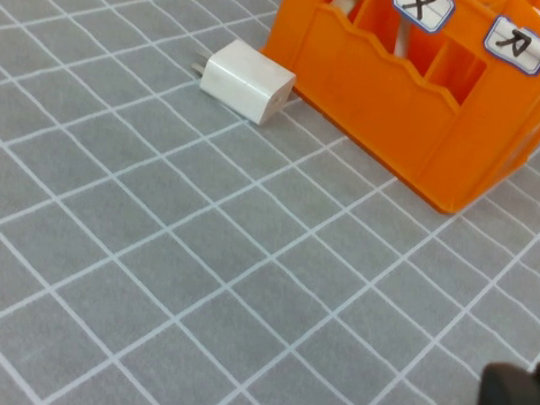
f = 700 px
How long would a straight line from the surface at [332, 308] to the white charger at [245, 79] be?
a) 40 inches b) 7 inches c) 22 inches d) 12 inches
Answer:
b
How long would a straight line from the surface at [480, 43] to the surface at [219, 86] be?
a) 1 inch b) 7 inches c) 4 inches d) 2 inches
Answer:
b
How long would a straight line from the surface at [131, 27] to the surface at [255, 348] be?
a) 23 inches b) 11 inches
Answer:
b
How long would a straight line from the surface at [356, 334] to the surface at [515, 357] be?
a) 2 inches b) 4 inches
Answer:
b
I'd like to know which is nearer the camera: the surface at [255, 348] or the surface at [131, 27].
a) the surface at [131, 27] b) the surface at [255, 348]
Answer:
b
